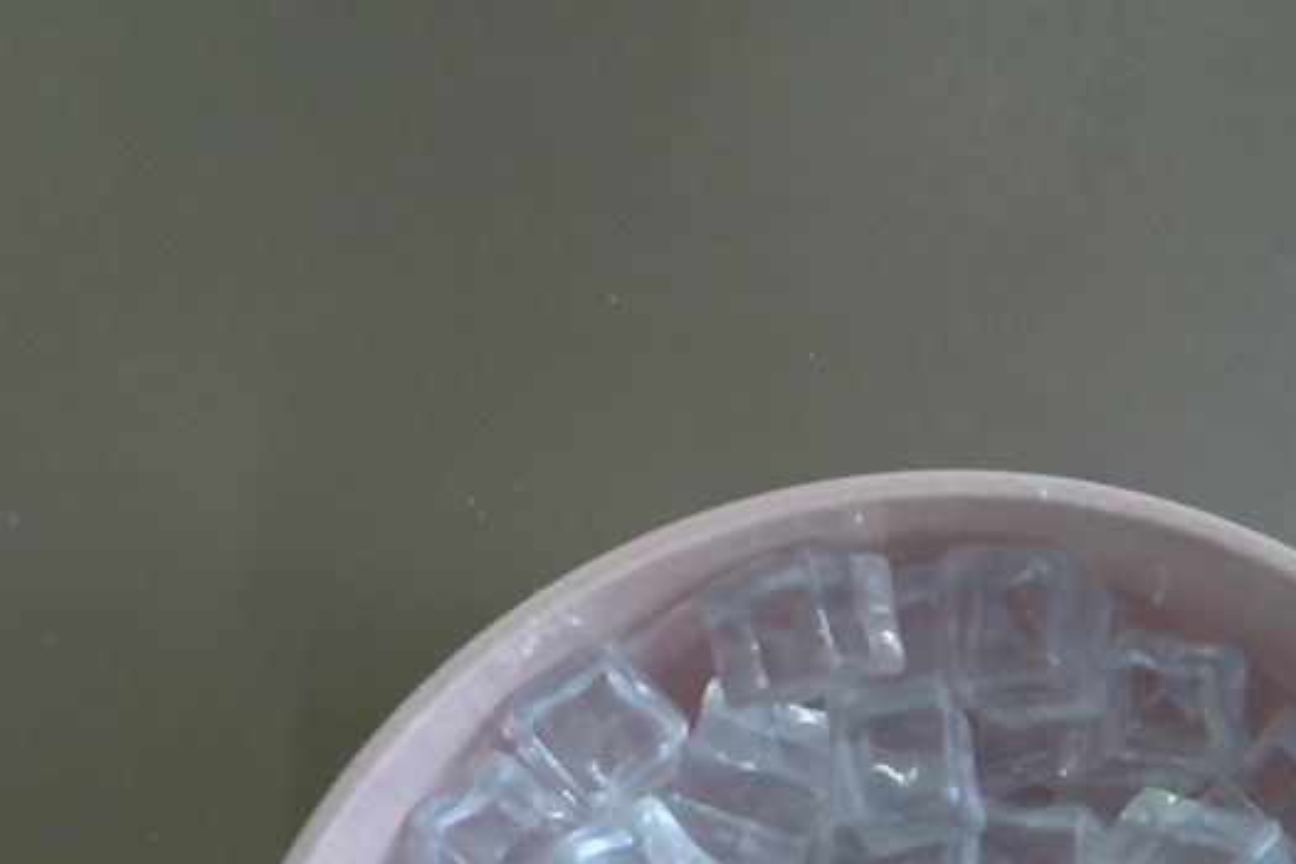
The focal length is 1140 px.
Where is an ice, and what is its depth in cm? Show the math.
Position in the image: (805, 620)
Endpoints: (714, 655), (890, 597)
Size in the image = √((890 - 714)² + (655 - 597)²) = 185 px
True size ≈ 2.9 cm
Distance from the camera = focal length · true size / size in the image = 1140 · 2.9 / 185 = 17.9 cm
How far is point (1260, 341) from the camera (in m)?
0.249
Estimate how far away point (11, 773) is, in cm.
24.7
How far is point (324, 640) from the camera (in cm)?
24.9
